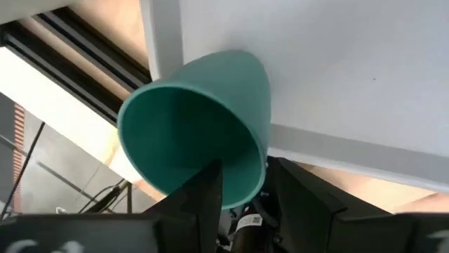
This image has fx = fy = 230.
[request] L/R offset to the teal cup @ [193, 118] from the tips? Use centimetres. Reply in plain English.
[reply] The side offset from the fingertips to the teal cup @ [193, 118] works out to 3.5 cm left.
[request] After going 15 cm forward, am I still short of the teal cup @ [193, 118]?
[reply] No
